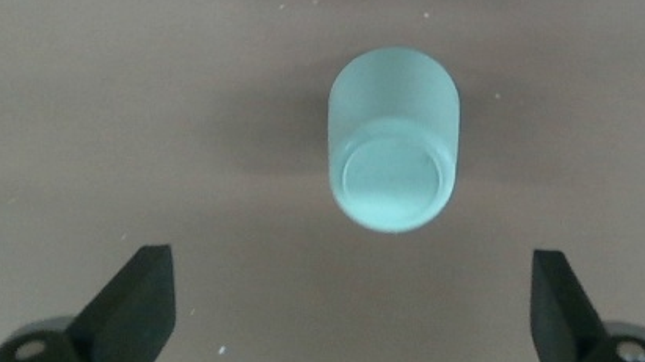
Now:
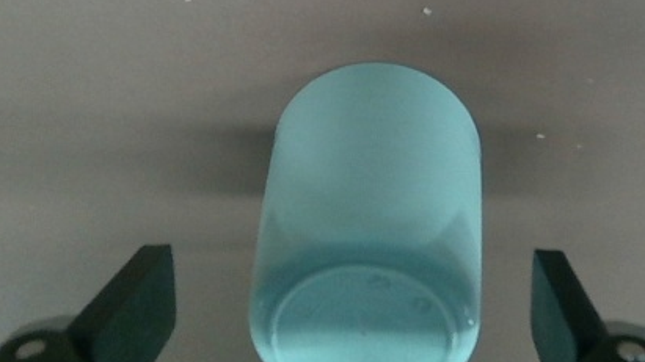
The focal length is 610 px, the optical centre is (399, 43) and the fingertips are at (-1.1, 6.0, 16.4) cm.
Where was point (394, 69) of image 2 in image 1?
[406, 51]
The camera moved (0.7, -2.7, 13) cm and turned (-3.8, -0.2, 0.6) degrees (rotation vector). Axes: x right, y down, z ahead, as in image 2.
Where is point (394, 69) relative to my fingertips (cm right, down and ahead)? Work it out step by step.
In image 1: (406, 51)
Lens distortion: small
Corrected for the turn = (406, 51) rotated by (3.8, 0.2, -0.6) degrees = (408, 10)
Parallax in y = 10 - 69 = -59 px
Pixels from centre = 10 - 43 = -33 px
Depth = (focal length * move down - pixels from centre * move ahead) / parallax = (610 * (-2.7) - (-33) * 13) / (-59) = (-1647 - (-429)) / (-59) = -1218 / (-59) = 20.6 cm
Right of the camera = (x - centre x) * depth / focal length = (394 - 399) * 20.6 / 610 = -0.2 cm
Down from the camera = (y - centre y) * depth / focal length = (69 - 43) * 20.6 / 610 = 0.9 cm
Offset = (right, down, depth) - fingertips = (-0.2, 0.9, 20.6) - (-1.1, 6.0, 16.4) = (0.9, -5.1, 4.2) cm
Between the fingers? no
